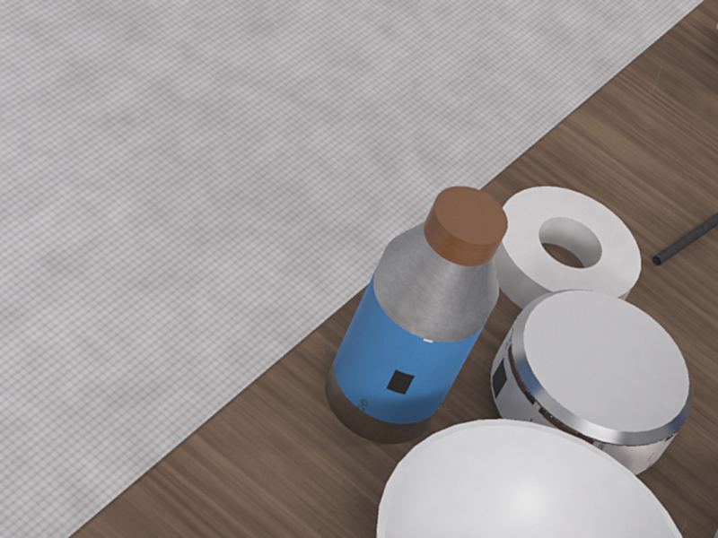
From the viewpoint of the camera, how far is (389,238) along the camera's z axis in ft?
6.676

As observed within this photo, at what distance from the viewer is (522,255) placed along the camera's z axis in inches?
32.02

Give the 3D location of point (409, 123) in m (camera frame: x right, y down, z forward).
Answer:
(0.063, -0.180, 2.176)

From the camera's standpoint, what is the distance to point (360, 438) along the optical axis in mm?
740

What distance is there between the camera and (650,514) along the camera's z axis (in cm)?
70.2

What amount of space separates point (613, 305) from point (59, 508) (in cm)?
99.2

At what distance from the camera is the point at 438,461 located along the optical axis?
698 mm

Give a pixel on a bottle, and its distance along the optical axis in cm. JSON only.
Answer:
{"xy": [418, 319], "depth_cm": 68.4}

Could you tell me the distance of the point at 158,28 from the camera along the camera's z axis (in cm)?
215.6

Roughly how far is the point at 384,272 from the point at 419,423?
81 millimetres

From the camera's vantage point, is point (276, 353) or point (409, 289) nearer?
point (409, 289)

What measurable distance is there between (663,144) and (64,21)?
51.77 inches

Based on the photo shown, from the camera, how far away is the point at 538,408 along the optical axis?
2.431 feet

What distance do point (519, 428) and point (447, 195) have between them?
0.102 meters

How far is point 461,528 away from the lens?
713 mm

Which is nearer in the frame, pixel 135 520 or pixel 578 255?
pixel 135 520

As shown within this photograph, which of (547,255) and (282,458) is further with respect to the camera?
(547,255)

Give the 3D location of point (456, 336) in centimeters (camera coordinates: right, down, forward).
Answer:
(3.8, 2.7, 69.1)
